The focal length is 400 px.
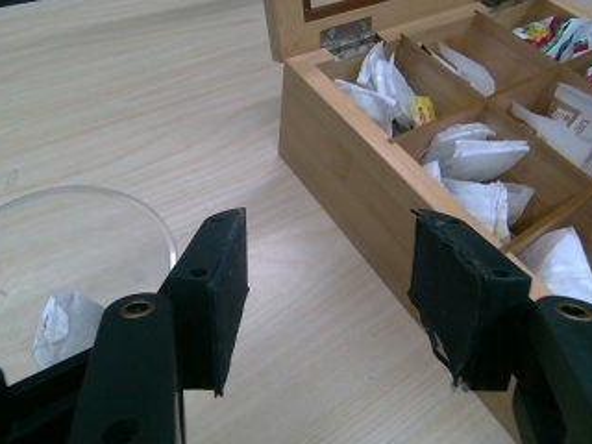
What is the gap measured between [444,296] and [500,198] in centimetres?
12.9

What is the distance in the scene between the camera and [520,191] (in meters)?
0.21

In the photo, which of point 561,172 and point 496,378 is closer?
point 496,378

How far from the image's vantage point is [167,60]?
0.34 metres

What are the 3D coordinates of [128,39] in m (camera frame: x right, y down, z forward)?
(-0.148, -0.161, 0.351)

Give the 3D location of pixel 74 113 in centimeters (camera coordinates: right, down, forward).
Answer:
(-16.2, -7.9, 29.2)

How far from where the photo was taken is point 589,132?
0.765 ft

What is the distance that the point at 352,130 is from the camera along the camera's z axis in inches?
7.75

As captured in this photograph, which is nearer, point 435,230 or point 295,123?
point 435,230

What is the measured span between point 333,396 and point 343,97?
15.0cm

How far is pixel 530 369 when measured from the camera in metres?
0.07

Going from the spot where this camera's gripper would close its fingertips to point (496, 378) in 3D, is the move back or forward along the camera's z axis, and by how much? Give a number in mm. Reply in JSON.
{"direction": "back", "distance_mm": 34}

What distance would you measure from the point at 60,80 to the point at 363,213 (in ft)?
0.86

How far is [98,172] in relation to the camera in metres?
0.26

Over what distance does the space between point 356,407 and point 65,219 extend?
7.70 inches

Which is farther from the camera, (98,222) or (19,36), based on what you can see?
(19,36)

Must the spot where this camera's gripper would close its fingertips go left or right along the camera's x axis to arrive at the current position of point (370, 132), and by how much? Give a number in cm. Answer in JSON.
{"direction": "right", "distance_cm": 2.6}

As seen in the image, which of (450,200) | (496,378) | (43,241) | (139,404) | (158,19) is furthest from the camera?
(158,19)

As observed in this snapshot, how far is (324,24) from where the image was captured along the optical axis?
22.9 cm

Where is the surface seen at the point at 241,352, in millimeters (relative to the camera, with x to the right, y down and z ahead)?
(-27, 66, 201)

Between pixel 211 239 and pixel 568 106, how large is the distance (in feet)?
0.80

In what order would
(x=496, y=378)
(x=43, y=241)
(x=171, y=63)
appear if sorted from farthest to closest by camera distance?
(x=171, y=63) > (x=43, y=241) > (x=496, y=378)

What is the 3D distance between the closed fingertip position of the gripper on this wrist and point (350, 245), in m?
0.13

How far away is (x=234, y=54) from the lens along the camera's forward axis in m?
0.35

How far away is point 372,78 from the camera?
0.724ft

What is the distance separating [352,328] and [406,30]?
186 mm

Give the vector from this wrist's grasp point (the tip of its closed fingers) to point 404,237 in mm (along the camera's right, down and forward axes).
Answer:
(42, 1, 84)
